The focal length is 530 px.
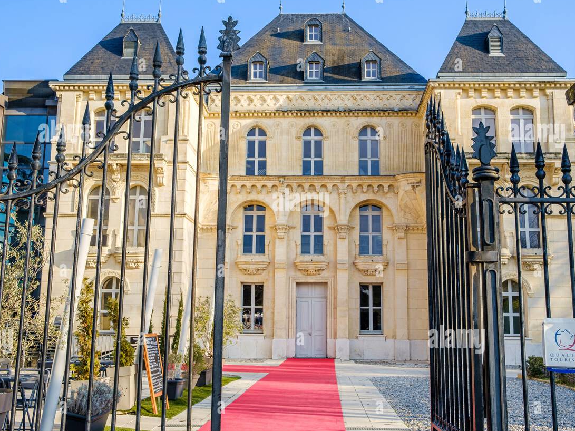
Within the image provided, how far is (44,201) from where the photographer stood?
12.1ft

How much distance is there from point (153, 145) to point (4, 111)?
80.5ft

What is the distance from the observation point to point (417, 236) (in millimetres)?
21778

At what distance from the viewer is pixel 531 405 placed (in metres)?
10.6

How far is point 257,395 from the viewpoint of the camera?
11.0 meters

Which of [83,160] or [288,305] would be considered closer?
[83,160]

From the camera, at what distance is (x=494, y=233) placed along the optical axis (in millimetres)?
3163

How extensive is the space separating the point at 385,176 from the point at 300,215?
3899 mm

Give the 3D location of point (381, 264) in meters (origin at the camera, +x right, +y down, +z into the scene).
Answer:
(3.84, 1.99, 21.56)

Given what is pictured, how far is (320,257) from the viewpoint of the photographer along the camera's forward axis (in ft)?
71.8

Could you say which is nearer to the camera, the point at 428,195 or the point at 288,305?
the point at 428,195

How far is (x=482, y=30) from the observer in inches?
913

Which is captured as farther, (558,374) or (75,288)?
(558,374)

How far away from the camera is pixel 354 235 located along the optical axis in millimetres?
22140

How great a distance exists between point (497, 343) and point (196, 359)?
9899 millimetres

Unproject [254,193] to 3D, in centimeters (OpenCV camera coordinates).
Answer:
(-137, -94, 2233)

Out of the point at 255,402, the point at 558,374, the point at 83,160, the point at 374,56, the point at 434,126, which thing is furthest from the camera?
the point at 374,56

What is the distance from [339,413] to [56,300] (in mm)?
10106

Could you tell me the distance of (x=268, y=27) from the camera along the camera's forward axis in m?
26.6

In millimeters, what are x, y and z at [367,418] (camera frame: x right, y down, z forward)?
(1265, 3227, 8323)

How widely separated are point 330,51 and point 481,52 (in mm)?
6792

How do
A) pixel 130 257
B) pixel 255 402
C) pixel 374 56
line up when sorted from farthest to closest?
pixel 374 56
pixel 130 257
pixel 255 402

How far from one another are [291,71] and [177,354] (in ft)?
53.5
